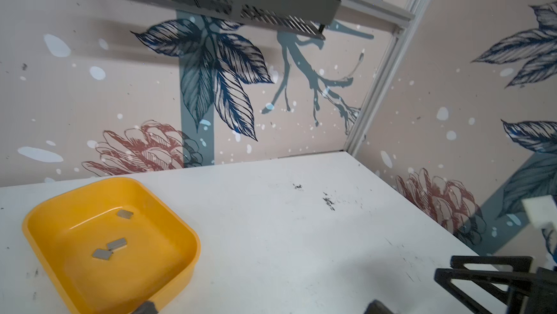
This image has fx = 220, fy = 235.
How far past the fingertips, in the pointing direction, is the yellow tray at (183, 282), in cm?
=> 16.3 cm
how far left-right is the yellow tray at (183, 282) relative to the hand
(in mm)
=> left: 108 mm
